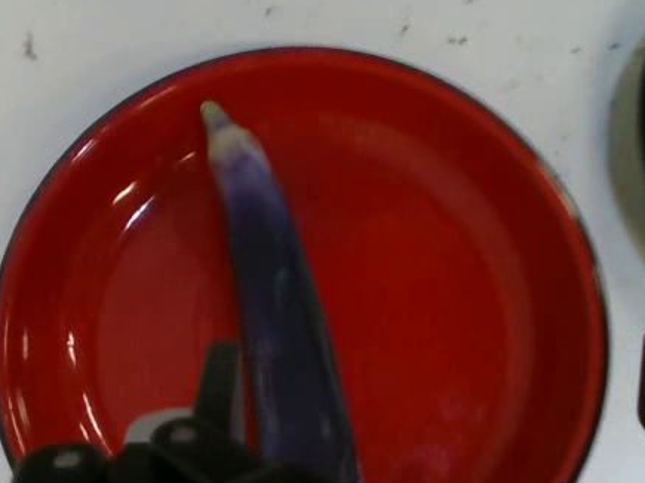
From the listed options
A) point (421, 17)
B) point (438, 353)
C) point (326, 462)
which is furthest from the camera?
point (421, 17)

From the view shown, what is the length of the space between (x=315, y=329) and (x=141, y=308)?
85mm

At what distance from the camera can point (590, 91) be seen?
419mm

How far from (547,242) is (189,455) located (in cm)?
26.9

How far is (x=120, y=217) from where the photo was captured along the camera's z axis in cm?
40.1

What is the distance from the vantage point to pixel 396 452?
362 millimetres

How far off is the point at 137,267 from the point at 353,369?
0.106 metres

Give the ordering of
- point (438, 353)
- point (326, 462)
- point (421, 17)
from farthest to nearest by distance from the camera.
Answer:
point (421, 17) > point (438, 353) > point (326, 462)

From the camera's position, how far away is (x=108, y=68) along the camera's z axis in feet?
1.440

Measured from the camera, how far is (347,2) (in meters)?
0.444

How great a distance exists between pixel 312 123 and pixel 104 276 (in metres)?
0.116

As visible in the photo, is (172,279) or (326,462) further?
(172,279)

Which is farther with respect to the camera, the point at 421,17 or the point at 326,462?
the point at 421,17

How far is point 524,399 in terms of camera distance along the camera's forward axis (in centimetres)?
36.1

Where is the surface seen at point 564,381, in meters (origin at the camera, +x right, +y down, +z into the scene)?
(0.091, 0.053, 0.350)

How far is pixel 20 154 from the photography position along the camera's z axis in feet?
1.393

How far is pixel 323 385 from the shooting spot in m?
0.343

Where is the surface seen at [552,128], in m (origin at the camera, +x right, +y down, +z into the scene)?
(0.104, -0.052, 0.413)

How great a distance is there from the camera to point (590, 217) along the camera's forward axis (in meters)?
0.397

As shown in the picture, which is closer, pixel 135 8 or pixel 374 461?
pixel 374 461

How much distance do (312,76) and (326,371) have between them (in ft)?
0.441

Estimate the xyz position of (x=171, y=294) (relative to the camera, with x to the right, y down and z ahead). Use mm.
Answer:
(-66, 23, 392)

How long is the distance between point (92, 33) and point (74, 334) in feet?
0.524
